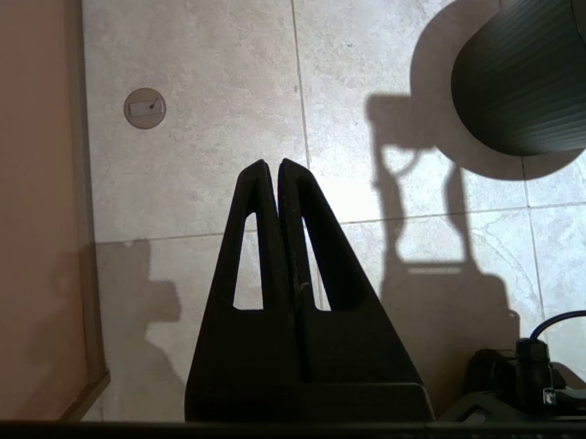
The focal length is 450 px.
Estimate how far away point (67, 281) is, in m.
0.527
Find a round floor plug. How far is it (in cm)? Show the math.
Pixel: (144, 108)
Opposite edges: (124, 108), (166, 108)
Span in the image = 166 - 124 = 42 px
True span ≈ 6.0 cm
Distance = focal length * true span / span in the image = 450 * 6.0 / 42 = 64.3 cm
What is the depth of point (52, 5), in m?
0.543
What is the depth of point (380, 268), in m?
0.629
